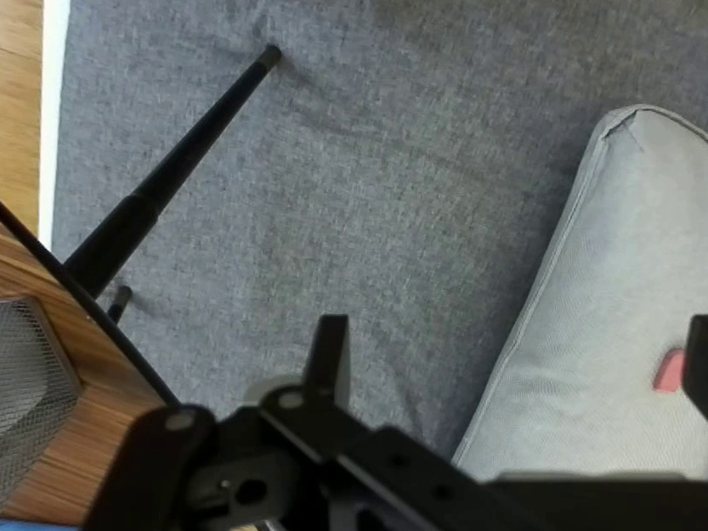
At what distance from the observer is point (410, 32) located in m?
0.720

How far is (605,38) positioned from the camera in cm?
72.1

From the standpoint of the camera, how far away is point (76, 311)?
1.139 feet

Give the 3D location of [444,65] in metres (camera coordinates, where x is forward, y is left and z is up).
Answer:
(0.726, -0.106, 0.234)

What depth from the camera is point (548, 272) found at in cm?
70.2

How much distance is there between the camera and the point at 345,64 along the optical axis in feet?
2.443

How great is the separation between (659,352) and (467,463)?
0.959 feet

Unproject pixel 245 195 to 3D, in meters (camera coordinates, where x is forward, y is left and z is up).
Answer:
(0.844, 0.143, 0.093)

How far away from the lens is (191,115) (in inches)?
32.26

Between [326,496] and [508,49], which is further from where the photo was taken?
[508,49]

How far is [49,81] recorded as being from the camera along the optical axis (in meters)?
0.874

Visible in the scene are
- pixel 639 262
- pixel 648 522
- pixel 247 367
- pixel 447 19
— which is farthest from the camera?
pixel 247 367

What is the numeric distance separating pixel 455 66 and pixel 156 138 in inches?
15.72

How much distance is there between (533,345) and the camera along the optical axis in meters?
0.710

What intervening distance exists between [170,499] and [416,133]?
69.8 centimetres

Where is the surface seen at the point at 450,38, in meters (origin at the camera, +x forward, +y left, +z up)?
(0.719, -0.112, 0.263)

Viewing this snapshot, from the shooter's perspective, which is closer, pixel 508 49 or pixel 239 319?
pixel 508 49

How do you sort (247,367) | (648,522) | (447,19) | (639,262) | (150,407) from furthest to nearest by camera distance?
(247,367) > (447,19) > (639,262) > (150,407) > (648,522)

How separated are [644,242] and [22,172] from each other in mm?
1189

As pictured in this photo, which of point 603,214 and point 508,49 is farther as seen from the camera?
point 508,49

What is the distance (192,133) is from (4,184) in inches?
35.55

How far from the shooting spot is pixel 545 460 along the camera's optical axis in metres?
0.716

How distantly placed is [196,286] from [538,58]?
555mm
